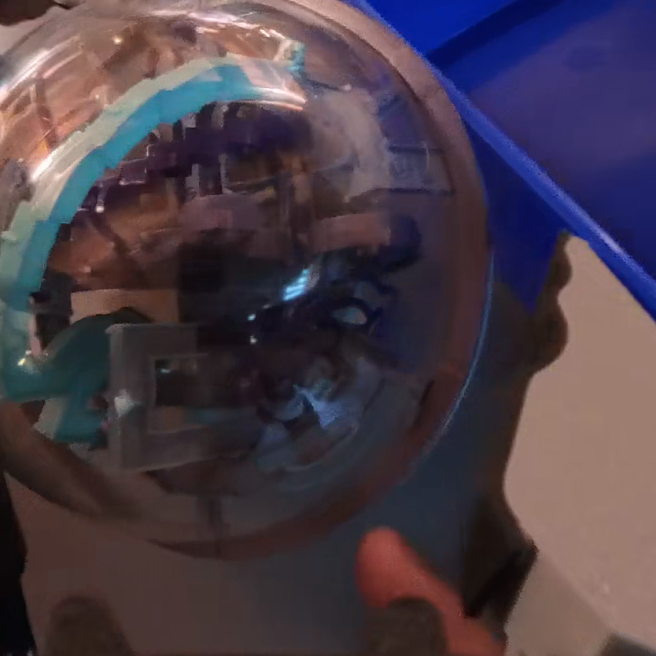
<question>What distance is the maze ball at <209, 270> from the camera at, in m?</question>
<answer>The camera is 0.122 metres from the maze ball at <209, 270>.</answer>
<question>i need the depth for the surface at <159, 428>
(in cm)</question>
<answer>That's 12.3 centimetres.</answer>
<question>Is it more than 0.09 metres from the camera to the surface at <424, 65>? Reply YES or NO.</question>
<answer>YES</answer>
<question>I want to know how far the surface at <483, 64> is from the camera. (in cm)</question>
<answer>Close to 30.6 centimetres.</answer>
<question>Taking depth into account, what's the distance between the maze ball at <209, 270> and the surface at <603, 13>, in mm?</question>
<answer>It comes to 272 millimetres.</answer>
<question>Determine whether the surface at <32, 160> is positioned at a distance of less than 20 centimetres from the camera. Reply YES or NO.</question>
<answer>YES</answer>
